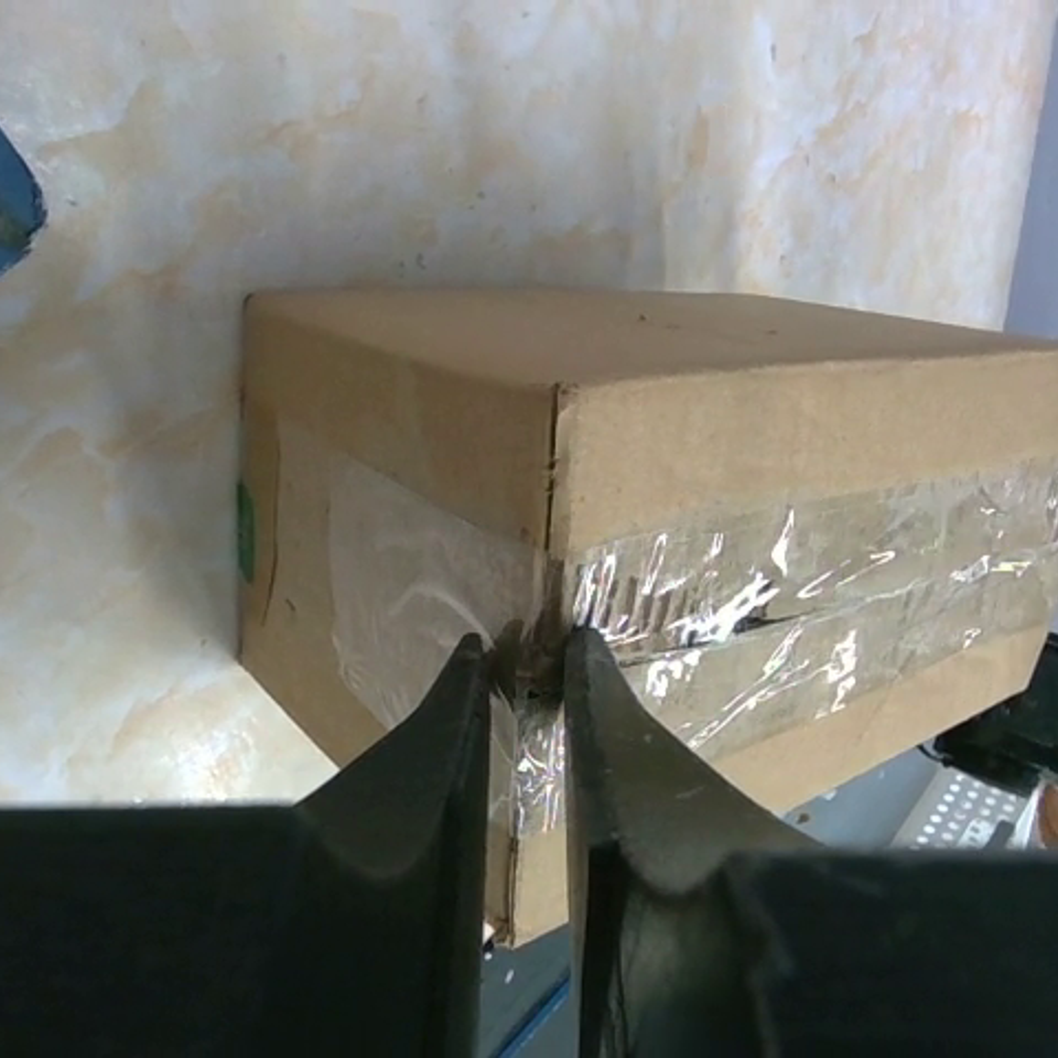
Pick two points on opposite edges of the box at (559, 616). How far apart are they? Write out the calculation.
Actual size ≈ 20.8 cm
Opposite edges: (243, 611), (1045, 626)
Size in pixels = √((1045 - 243)² + (626 - 611)²) = 802 px
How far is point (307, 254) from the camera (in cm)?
22.6
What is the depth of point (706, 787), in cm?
8.7
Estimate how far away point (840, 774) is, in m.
0.212
